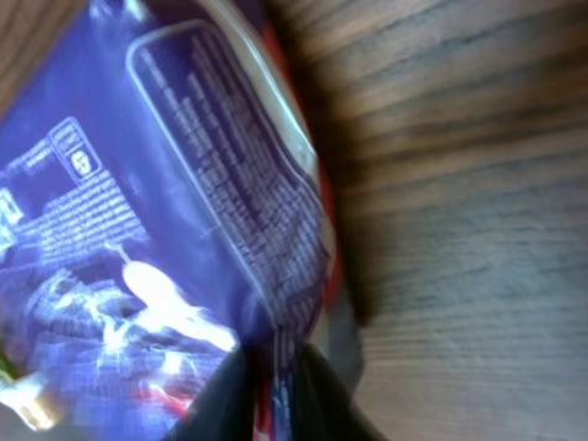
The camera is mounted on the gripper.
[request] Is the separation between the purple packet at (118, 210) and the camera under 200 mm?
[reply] yep
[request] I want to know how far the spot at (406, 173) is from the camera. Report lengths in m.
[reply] 0.11 m or so.
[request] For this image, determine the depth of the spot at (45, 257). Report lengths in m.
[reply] It's roughly 0.11 m from the lens.
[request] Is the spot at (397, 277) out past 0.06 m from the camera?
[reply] yep
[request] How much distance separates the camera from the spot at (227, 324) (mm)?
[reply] 89 mm or so.
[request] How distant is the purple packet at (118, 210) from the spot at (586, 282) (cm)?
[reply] Just about 12 cm.
